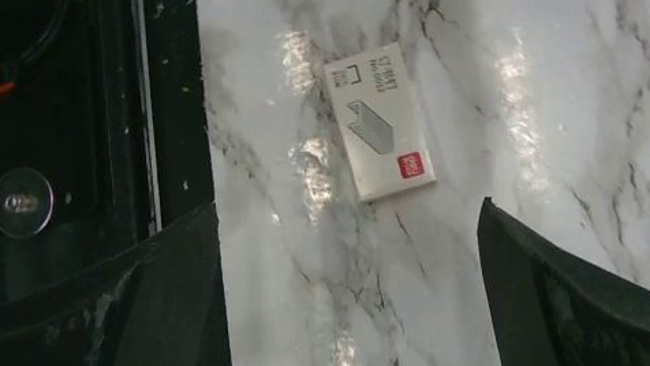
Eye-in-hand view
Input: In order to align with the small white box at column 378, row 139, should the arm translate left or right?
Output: Right.
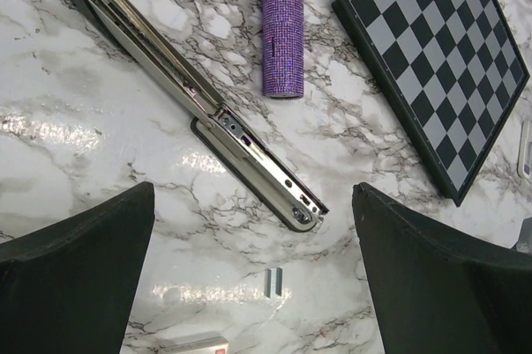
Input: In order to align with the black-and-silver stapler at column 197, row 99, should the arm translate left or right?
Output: Left.
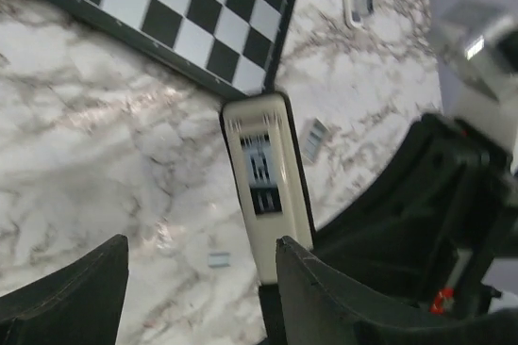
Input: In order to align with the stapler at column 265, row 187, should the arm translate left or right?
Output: Right.
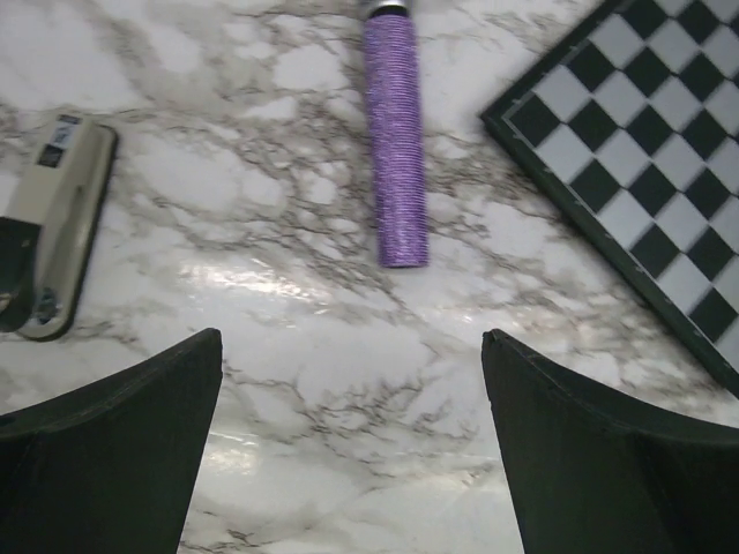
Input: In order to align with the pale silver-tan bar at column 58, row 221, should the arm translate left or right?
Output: Left.
